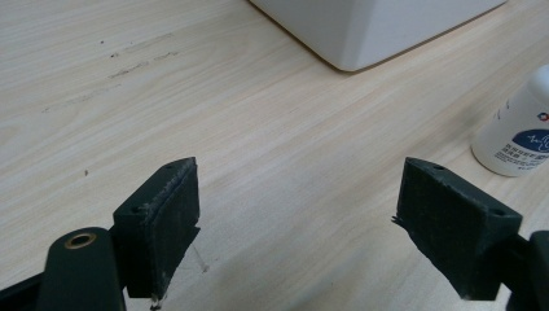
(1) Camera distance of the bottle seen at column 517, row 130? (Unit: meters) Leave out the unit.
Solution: 0.130
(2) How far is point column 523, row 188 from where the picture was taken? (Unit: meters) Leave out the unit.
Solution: 0.148
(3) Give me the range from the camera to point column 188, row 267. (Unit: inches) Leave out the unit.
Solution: 4.9
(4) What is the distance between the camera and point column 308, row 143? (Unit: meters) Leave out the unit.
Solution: 0.164
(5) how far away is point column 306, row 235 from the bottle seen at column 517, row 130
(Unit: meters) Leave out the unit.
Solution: 0.110
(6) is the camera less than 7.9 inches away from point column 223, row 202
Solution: yes
